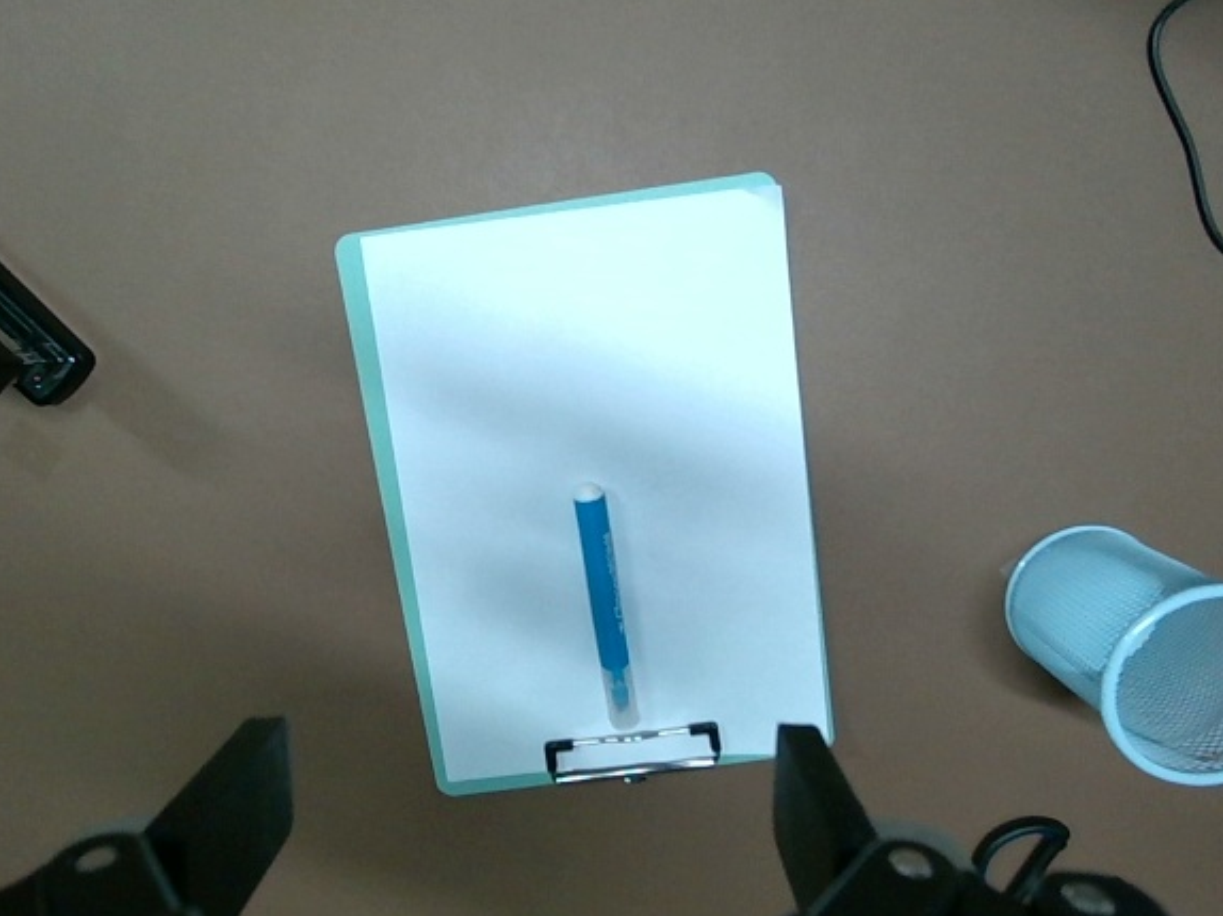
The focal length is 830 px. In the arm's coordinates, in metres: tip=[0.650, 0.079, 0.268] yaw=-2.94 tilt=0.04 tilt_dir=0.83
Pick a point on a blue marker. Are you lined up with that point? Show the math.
Blue marker: pixel (593, 514)
Where the gripper would land: (584, 491)
Gap right in the image ≈ 0.005 m
Gap up in the image ≈ -0.011 m
Image right, in the arm's axes = (cos(yaw), sin(yaw)) = (cos(-2.94), sin(-2.94)) = (-0.980, -0.200)
Image up, in the arm's axes = (-sin(yaw), cos(yaw)) = (0.200, -0.980)
Move = gap right × image right + gap up × image up = 0.005 × (-0.980, -0.200) + (-0.011) × (0.200, -0.980) = (-0.007, 0.010) m
New position = tip + move = (0.650, 0.079) + (-0.007, 0.010) = (0.643, 0.089) m
Distance to move = √((-0.007)² + 0.010²) = 0.012 m
Lined up (within 0.02 m)? 0.012 < 0.02, so yes
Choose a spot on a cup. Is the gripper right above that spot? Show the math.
Cup: pixel (1160, 644)
Where the gripper would land: (584, 491)
Gap right in the image ≈ 0.294 m
Gap up in the image ≈ -0.083 m
Image right, in the arm's axes = (cos(yaw), sin(yaw)) = (cos(-2.94), sin(-2.94)) = (-0.980, -0.200)
Image up, in the arm's axes = (-sin(yaw), cos(yaw)) = (0.200, -0.980)
Move = gap right × image right + gap up × image up = 0.294 × (-0.980, -0.200) + (-0.083) × (0.200, -0.980) = (-0.305, 0.023) m
New position = tip + move = (0.650, 0.079) + (-0.305, 0.023) = (0.345, 0.102) m
Distance to move = √((-0.305)² + 0.023²) = 0.306 m
Lined up (within 0.02 m)? 0.306 ≥ 0.02, so no
